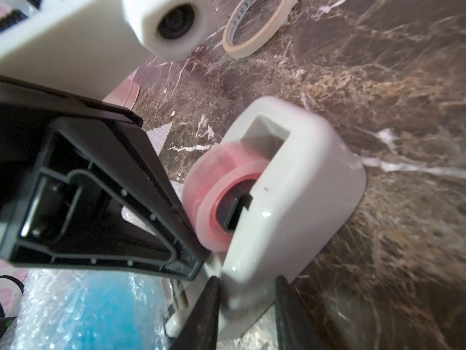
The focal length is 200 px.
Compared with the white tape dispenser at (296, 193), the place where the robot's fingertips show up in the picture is lower.
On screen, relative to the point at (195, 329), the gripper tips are higher.
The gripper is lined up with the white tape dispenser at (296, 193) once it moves 17 mm right and 51 mm up.
